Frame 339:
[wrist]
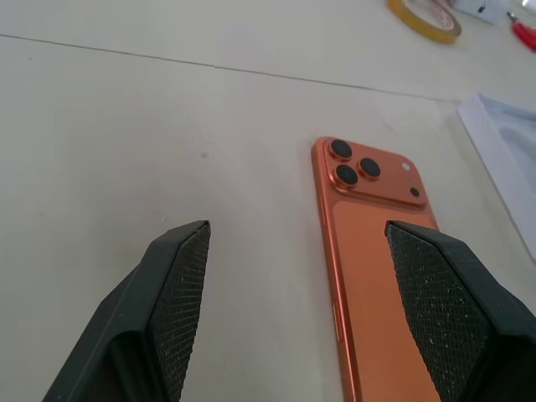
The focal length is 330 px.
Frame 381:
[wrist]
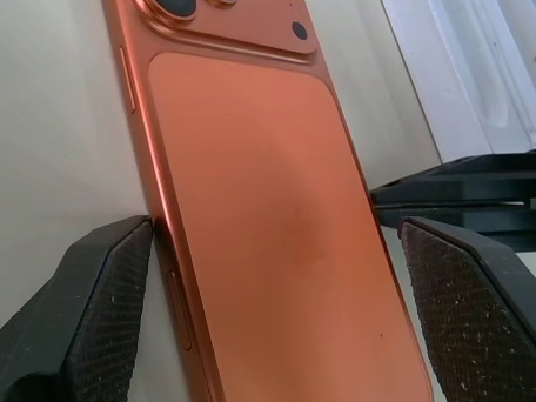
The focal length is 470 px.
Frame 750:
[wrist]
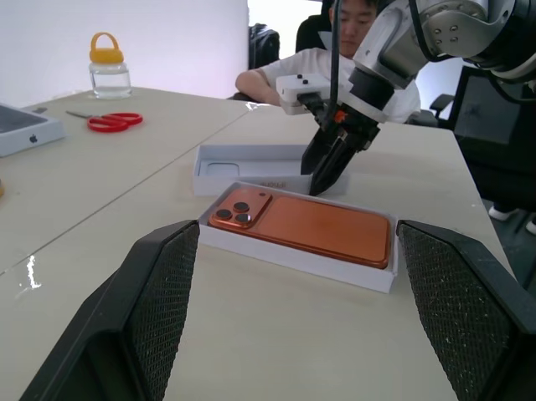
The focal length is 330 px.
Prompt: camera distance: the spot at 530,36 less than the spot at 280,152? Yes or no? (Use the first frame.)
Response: No.

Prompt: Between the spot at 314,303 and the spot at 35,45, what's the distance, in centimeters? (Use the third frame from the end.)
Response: 19.4

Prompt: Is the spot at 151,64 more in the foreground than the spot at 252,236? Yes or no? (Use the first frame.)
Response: No.

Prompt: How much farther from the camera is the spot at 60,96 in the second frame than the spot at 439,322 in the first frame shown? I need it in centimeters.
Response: 2.4

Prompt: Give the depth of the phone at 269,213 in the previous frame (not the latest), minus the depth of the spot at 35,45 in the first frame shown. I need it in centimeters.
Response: -5.7

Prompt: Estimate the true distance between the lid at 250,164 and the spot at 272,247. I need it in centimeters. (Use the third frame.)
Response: 19.2

